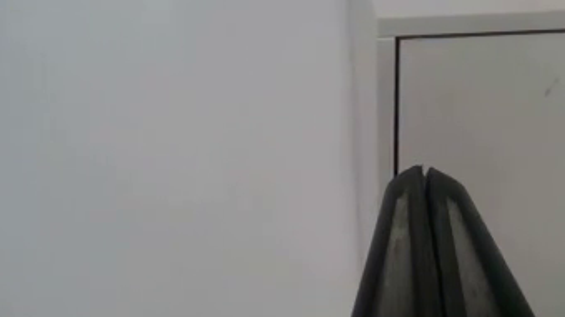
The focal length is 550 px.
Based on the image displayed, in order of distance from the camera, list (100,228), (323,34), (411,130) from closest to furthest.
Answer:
(411,130), (323,34), (100,228)

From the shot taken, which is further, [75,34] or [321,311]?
[321,311]

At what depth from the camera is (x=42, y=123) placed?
0.618m

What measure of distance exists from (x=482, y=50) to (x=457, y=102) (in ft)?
0.097

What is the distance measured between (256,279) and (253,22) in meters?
0.343

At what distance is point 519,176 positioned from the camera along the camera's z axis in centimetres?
30.5

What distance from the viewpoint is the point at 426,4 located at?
263 millimetres

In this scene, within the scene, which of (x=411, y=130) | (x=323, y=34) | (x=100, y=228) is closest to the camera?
(x=411, y=130)

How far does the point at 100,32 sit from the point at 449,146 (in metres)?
0.393

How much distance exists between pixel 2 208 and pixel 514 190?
23.04 inches

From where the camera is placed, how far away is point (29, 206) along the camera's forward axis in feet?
2.218

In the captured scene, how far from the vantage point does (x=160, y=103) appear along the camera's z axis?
1.971 ft

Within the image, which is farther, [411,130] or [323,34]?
[323,34]

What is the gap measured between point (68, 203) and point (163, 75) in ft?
0.667

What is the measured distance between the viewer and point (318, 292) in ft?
2.429

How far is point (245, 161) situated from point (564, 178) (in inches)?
15.16

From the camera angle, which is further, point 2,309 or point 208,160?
point 2,309

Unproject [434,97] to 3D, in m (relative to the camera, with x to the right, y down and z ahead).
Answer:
(0.079, -0.032, 0.277)

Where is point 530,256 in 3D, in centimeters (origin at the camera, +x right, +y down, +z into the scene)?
(16.8, 6.6, 34.1)

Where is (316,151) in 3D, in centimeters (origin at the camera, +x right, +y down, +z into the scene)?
(4.0, -0.7, 61.6)

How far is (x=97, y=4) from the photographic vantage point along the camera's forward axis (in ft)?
1.813

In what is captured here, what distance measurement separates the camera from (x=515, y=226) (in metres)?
0.326

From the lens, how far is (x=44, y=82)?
0.594m
